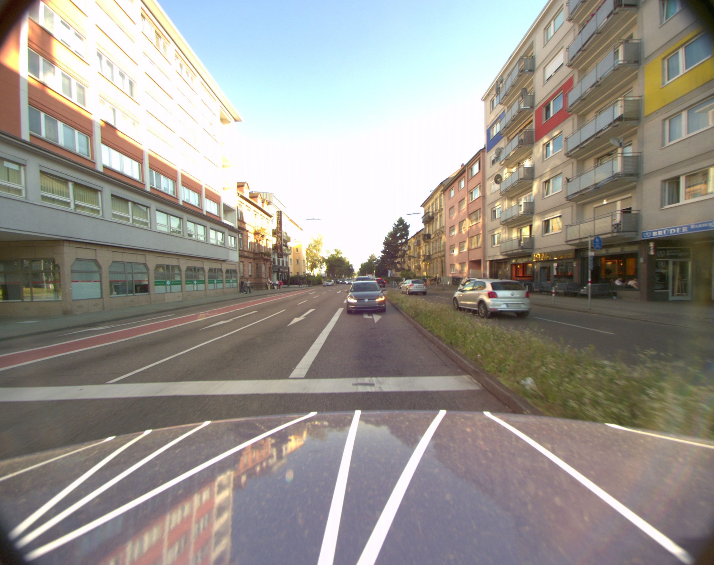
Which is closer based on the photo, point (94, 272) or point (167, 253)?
point (94, 272)

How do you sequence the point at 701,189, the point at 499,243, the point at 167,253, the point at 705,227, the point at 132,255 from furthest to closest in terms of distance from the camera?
the point at 499,243
the point at 167,253
the point at 132,255
the point at 701,189
the point at 705,227

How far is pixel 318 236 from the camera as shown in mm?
69100

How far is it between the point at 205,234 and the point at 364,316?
857 inches

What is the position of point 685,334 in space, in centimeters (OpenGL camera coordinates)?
(925, -139, -710)

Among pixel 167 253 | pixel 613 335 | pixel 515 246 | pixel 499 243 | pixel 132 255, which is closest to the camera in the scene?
pixel 613 335

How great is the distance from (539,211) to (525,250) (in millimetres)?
3029

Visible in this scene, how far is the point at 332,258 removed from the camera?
68.2 meters

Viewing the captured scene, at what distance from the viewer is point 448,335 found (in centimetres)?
603

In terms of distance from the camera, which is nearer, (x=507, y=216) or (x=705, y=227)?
(x=705, y=227)

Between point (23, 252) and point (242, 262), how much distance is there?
68.7ft

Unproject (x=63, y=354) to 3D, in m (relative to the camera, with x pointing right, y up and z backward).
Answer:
(-8.01, -1.86, -6.80)

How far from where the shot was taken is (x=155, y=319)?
42.6ft

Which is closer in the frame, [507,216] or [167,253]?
[167,253]

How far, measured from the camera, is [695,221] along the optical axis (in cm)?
1049

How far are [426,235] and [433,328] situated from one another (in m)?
50.2

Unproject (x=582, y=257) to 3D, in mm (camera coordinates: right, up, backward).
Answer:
(14489, 1809, -16209)

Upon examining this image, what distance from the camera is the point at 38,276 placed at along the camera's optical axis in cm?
1376

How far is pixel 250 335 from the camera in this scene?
816 cm

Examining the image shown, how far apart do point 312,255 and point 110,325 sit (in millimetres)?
56953

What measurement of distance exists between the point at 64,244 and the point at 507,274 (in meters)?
32.9

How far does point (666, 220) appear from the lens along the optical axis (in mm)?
11508

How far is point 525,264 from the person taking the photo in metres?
23.8
